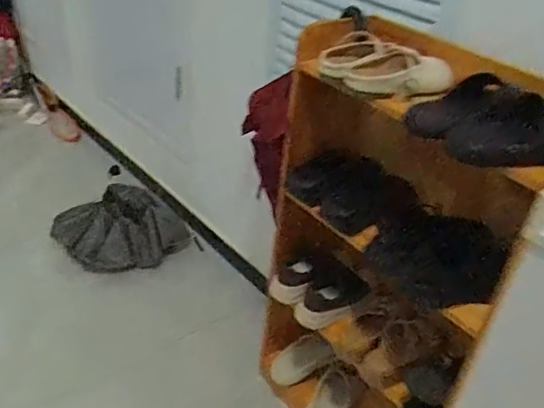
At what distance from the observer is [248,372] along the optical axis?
7.821 feet

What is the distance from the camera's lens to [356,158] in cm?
114.5

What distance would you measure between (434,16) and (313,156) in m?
0.43

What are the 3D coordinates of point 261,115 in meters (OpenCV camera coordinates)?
(-0.029, -0.240, 1.423)

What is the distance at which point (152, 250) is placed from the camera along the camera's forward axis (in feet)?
7.33

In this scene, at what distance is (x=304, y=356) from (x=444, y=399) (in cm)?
53.9

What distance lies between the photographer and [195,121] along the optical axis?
222.5cm

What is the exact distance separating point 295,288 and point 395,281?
31.4 centimetres

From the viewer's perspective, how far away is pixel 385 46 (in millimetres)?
1078

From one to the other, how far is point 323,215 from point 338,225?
4.7 cm

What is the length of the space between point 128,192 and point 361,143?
4.423 feet

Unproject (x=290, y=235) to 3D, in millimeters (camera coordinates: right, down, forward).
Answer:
(50, 85, 1408)

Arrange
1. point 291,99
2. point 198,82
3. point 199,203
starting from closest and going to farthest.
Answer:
point 291,99, point 198,82, point 199,203

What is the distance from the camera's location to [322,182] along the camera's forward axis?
124.2 cm

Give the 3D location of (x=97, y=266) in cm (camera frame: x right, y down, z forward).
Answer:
(-73.1, 26.0, 221.9)

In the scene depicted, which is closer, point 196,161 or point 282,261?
point 282,261

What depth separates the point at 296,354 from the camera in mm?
1602

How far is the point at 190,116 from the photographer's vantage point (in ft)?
7.34

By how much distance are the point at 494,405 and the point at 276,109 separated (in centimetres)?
82.3

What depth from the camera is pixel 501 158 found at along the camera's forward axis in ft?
3.30

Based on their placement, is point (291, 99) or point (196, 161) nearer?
point (291, 99)

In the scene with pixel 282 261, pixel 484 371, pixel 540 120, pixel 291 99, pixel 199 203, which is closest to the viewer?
pixel 540 120

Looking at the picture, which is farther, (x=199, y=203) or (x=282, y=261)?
(x=199, y=203)
